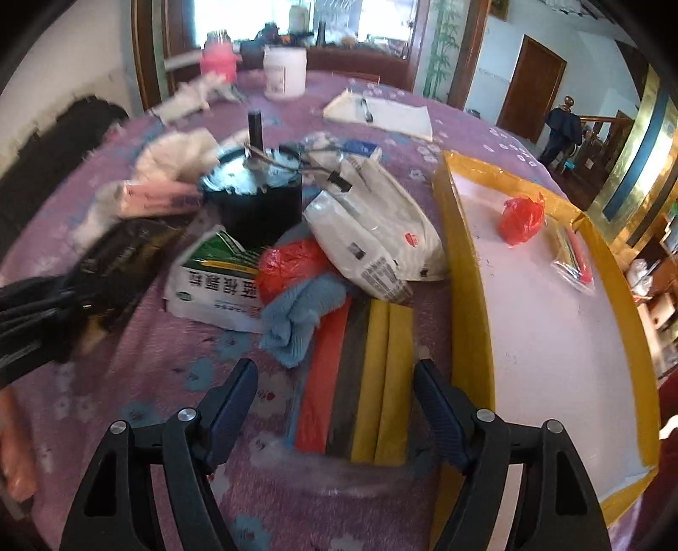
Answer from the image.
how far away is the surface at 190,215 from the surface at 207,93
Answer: 0.383 m.
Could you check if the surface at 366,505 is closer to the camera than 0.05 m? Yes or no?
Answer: No.
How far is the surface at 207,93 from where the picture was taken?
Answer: 0.341 m.
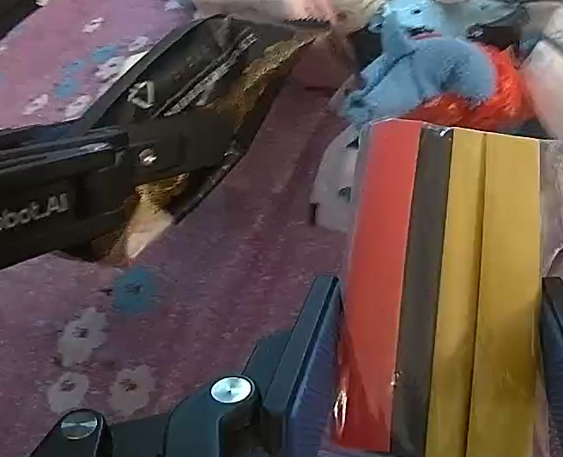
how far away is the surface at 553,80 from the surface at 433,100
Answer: 0.040 m.
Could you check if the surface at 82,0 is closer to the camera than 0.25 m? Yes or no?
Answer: No.
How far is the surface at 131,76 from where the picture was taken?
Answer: 0.165 m.
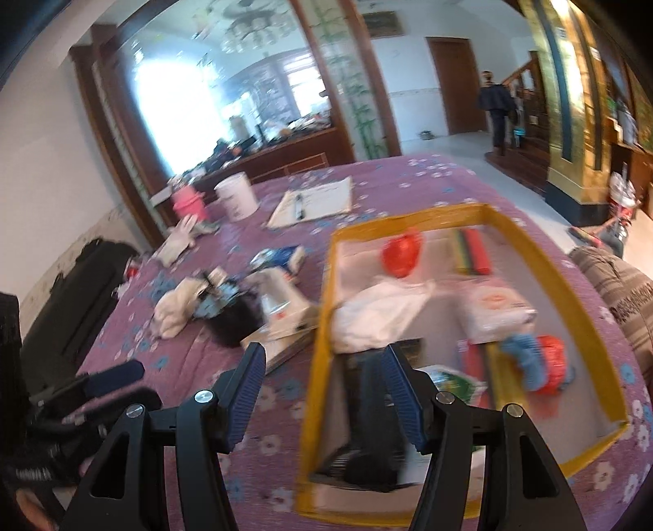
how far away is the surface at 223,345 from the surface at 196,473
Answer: 0.254 m.
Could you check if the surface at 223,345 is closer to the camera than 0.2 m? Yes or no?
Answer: No.
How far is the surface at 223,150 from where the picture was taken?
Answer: 1.191 m.
